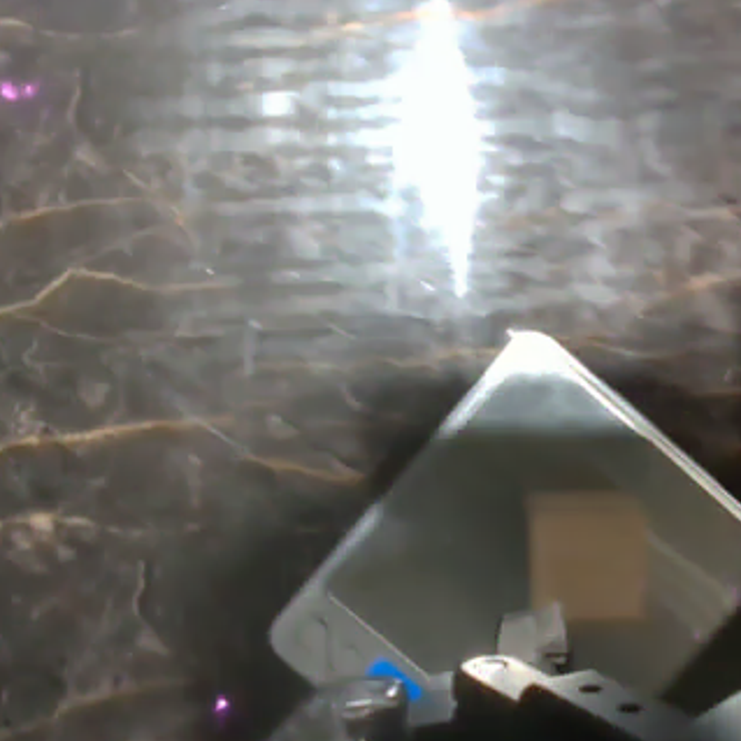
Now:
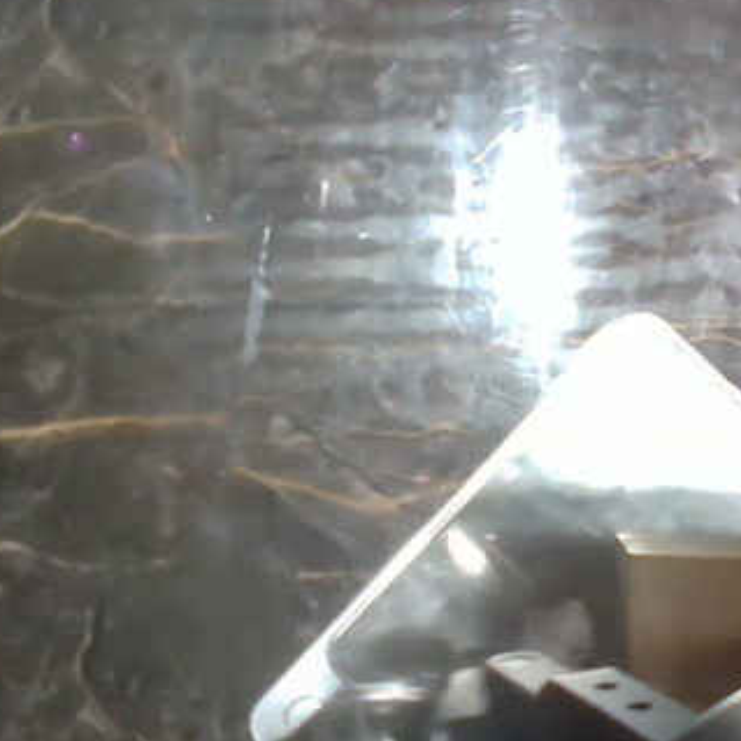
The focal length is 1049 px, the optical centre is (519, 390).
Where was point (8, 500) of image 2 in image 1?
[73, 487]
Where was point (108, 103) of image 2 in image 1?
[126, 186]
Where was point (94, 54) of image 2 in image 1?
[112, 149]
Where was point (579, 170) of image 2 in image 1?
[483, 225]
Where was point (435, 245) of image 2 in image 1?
[382, 284]
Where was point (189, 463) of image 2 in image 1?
[208, 453]
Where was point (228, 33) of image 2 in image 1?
[216, 132]
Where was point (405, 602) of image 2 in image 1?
[376, 544]
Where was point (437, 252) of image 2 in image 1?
[384, 289]
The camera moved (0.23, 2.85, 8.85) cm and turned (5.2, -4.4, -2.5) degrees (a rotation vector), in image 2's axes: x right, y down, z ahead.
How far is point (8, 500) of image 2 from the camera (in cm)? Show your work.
Same point in image 1: (73, 487)
Lens distortion: small
Without the rotation = (73, 487) rotated by (-5.2, 4.4, 2.5) degrees = (155, 562)
Parallax in x = 155 - 8 = 147 px
Pixels from centre = 155 - 519 = -364 px
Depth = (focal length * move right - pixels from centre * move ahead) / parallax = (1049 * 0.23 - (-364) * 8.85) / 147 = (241.27 - (-3221.4)) / 147 = 3462.67 / 147 = 23.6 cm
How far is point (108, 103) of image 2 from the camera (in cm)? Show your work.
Same point in image 1: (126, 186)
Lens distortion: small
Without the rotation = (126, 186) rotated by (-5.2, 4.4, 2.5) degrees = (227, 273)
Parallax in y = 273 - 103 = 170 px
Pixels from centre = 273 - 390 = -117 px
Depth = (focal length * move down - pixels from centre * move ahead) / parallax = (1049 * 2.85 - (-117) * 8.85) / 170 = (2989.65 - (-1035.45)) / 170 = 4025.1 / 170 = 23.7 cm
